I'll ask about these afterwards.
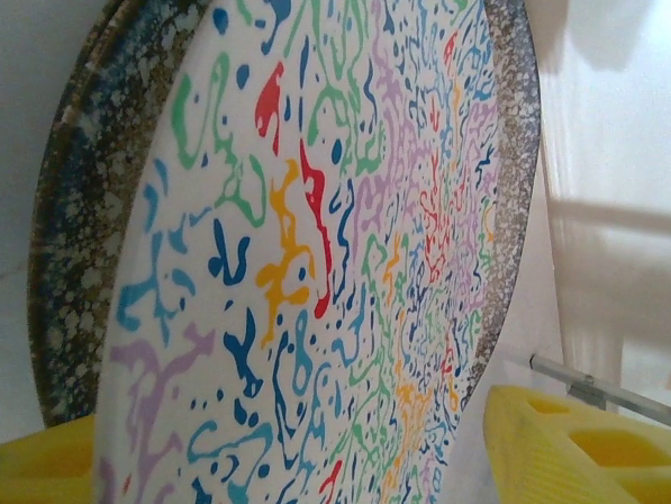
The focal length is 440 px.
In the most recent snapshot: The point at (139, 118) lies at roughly 10.5cm from the camera.
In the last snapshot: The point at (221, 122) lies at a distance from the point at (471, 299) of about 21.3cm.
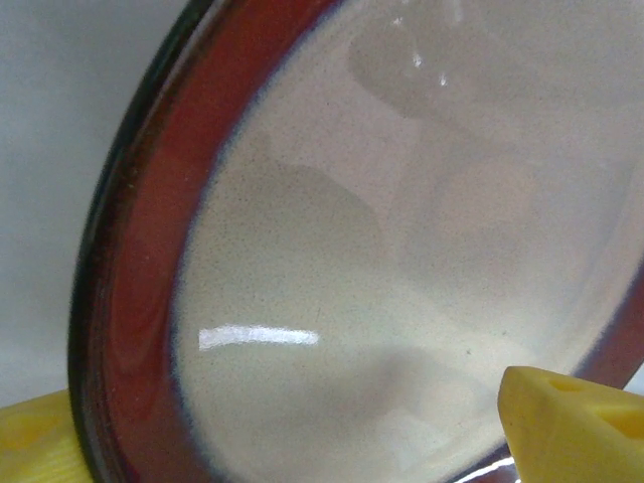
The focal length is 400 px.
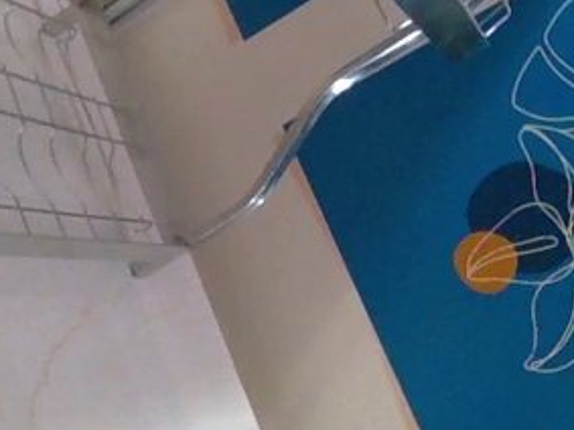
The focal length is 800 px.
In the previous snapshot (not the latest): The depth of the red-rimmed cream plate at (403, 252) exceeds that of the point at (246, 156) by 3.3cm.
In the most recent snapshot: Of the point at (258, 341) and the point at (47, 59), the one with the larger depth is the point at (258, 341).
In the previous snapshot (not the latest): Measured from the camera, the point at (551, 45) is 11.3cm away.
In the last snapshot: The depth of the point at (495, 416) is 78.3cm.
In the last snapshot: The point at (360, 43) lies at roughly 85.5cm from the camera.
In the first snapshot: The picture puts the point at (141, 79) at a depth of 10.1cm.
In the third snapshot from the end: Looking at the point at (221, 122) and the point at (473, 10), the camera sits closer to the point at (221, 122).
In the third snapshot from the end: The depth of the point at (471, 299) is 25.2cm.
